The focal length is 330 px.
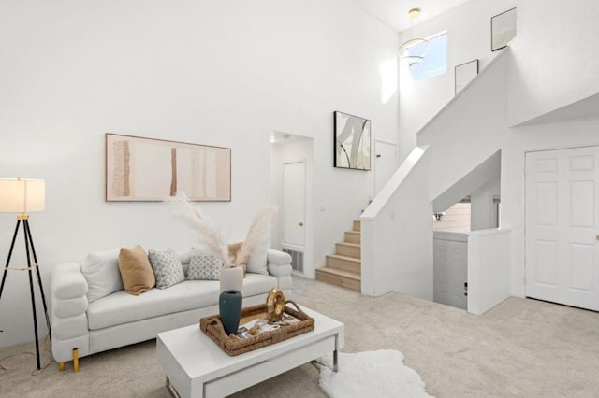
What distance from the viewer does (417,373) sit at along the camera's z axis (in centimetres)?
241

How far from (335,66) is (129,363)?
5062mm

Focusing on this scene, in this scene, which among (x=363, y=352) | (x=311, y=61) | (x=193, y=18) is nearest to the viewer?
(x=363, y=352)

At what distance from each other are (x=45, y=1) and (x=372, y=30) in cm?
511

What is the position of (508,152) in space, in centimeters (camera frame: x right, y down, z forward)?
(276, -61, 438)

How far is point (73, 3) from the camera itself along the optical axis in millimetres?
3234

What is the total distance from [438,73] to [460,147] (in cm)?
245

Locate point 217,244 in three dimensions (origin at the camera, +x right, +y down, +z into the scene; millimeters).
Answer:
(-522, 290, 2117)

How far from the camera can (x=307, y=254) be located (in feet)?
17.7

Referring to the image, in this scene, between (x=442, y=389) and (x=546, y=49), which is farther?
(x=546, y=49)

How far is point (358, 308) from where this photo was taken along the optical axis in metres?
3.82

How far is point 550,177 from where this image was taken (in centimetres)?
407

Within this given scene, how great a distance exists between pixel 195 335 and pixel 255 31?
160 inches

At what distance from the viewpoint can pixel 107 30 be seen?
3.43 metres

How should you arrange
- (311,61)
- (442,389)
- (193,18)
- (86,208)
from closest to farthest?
(442,389) → (86,208) → (193,18) → (311,61)

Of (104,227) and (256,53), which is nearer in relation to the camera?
(104,227)

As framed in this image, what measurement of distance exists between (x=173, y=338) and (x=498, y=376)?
228 cm

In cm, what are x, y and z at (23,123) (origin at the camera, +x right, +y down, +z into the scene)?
(-248, -68, 298)

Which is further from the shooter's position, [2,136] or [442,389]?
[2,136]

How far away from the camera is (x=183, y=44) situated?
13.0 feet

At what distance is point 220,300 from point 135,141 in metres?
2.35

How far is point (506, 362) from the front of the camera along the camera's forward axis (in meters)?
2.58

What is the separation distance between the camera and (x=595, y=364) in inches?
101
